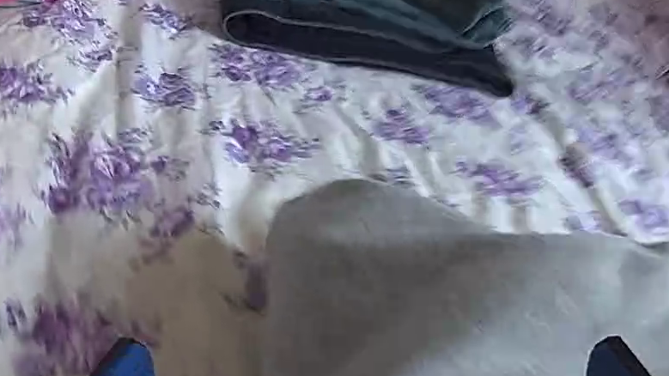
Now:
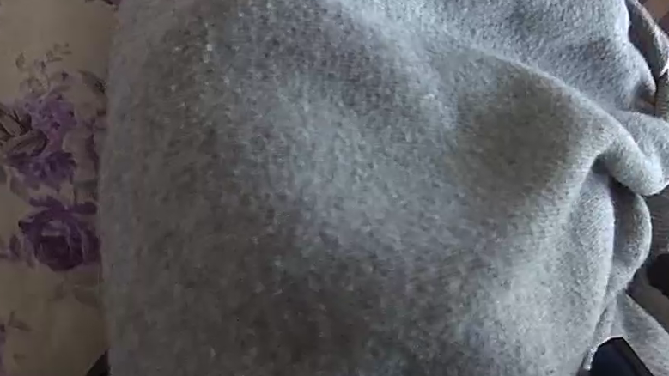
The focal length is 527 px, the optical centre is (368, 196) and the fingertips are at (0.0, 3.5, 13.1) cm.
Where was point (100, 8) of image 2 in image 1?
[247, 318]
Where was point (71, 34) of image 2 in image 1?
[225, 351]
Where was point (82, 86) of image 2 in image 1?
out of view
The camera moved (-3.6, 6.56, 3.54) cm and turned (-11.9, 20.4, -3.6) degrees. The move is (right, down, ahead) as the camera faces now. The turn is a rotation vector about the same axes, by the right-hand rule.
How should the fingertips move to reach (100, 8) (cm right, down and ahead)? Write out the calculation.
Same point in image 1: (247, 318)
Lens distortion: too large to triangulate
Depth by eye ≈ 15.0 cm
Right of the camera ≈ -8.8 cm
Down from the camera ≈ -6.2 cm
From the fingertips = (right, down, depth) − fingertips = (-8.8, -6.2, 15.0) − (0.0, 3.5, 13.1) = (-8.8, -9.7, 1.9) cm
Would the fingertips close on that exact spot? no
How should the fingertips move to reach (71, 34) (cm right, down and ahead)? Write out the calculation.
Same point in image 1: (225, 351)
Lens distortion: too large to triangulate
Depth by eye ≈ 13.6 cm
Right of the camera ≈ -9.0 cm
Down from the camera ≈ -4.9 cm
From the fingertips = (right, down, depth) − fingertips = (-9.0, -4.9, 13.6) − (0.0, 3.5, 13.1) = (-9.0, -8.4, 0.5) cm
Would the fingertips close on that exact spot? no
